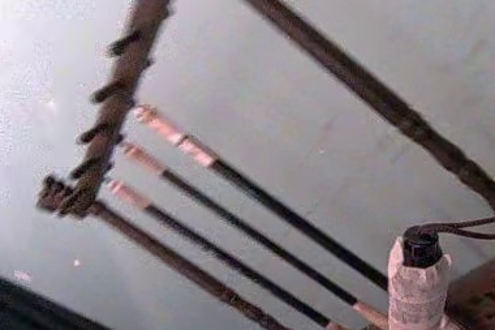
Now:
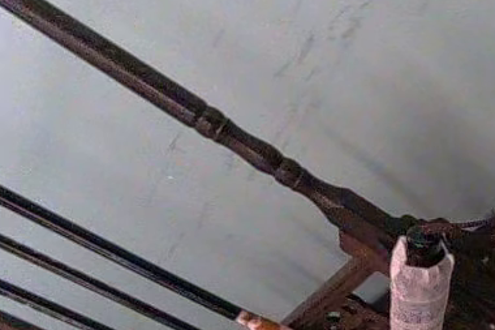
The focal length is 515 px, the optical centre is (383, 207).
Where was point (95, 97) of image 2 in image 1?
[272, 75]
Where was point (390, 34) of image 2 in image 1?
out of view
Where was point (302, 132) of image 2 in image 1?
[454, 125]
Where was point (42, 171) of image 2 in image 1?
[210, 133]
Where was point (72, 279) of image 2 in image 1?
[254, 238]
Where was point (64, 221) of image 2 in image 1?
[263, 189]
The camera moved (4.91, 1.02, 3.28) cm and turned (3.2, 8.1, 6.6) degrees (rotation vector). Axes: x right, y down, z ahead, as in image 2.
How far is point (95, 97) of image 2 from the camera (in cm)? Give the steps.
In image 1: (272, 75)
Lens distortion: small
Corrected for the turn = (272, 75) rotated by (-3.2, -8.1, -6.6) degrees = (181, 118)
Disparity in x = 181 - 95 = 86 px
Pixels from centre = 181 - 383 = -202 px
Depth = (focal length * move right - pixels from centre * move ahead) / disparity = (515 * 4.91 - (-202) * 3.28) / 86 = (2528.65 - (-662.56)) / 86 = 3191.21 / 86 = 37.1 cm
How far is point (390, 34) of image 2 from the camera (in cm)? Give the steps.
In image 1: out of view, so can't triangulate
Depth by eye ≈ 30.4 cm
